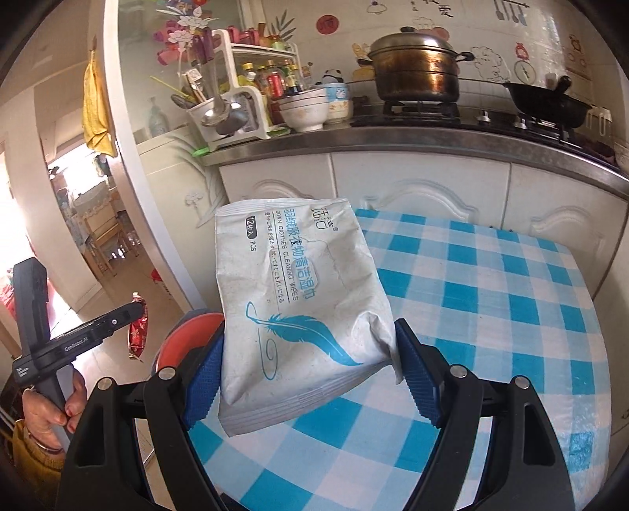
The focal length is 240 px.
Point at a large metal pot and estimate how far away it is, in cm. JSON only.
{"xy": [416, 66], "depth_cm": 42.1}
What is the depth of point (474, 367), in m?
0.22
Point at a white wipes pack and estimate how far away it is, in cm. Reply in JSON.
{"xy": [309, 318], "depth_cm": 10.1}
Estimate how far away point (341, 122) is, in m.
0.57
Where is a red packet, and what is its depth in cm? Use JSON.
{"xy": [138, 329], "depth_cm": 20.2}
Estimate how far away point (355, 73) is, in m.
0.78
